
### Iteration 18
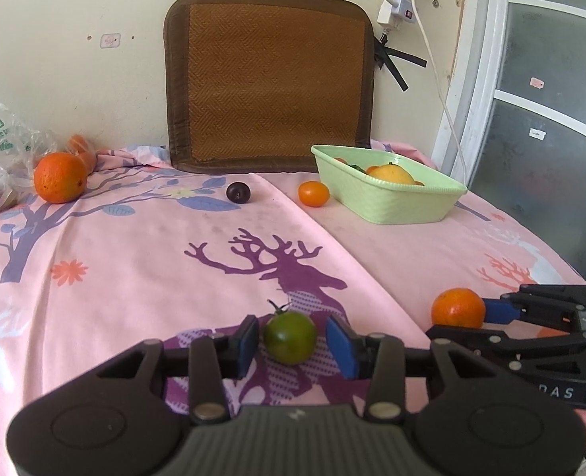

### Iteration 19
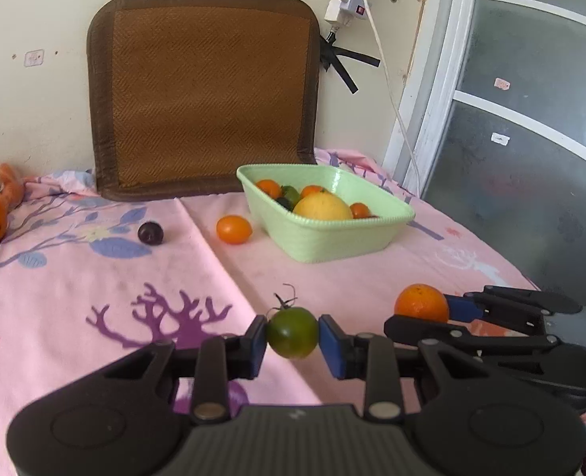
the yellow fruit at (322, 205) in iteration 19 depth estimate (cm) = 27.9
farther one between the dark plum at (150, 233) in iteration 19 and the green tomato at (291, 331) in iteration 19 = dark plum
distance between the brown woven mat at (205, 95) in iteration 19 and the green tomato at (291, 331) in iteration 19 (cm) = 40.9
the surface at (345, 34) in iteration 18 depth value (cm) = 45.5
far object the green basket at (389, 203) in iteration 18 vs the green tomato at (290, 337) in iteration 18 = green basket
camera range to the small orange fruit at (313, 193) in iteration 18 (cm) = 32.7
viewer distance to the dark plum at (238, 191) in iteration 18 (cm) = 31.3
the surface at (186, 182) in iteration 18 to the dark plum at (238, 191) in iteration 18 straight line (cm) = 9.8
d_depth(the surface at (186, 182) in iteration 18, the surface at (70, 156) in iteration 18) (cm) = 9.5
